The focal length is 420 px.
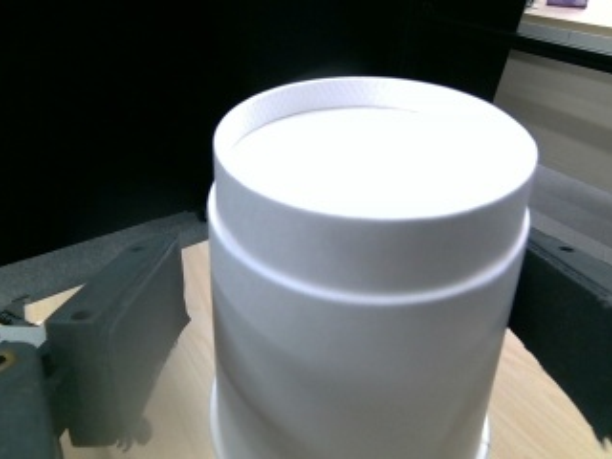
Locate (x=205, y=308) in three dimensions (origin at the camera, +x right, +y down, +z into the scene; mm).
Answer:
(-115, 91, 475)

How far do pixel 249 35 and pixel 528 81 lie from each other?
1.023 m

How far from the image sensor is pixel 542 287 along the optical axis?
0.271 feet

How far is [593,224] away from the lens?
65.92 inches

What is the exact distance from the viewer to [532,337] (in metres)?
0.088

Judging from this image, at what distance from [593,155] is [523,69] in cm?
39.5

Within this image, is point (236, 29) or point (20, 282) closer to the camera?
point (236, 29)

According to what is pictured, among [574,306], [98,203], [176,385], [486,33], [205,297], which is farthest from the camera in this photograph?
[98,203]

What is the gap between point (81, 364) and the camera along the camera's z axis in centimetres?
6.6

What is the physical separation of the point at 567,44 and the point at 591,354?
124.4cm

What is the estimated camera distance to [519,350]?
1.380 ft

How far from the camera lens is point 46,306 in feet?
1.584

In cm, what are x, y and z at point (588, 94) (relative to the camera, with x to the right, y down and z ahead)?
(92.7, -44.4, 135.3)

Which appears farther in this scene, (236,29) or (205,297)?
(236,29)

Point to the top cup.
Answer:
[371, 249]

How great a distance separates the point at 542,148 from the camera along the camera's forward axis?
1.536 meters

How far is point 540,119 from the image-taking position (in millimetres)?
1508

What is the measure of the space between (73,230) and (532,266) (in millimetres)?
1438
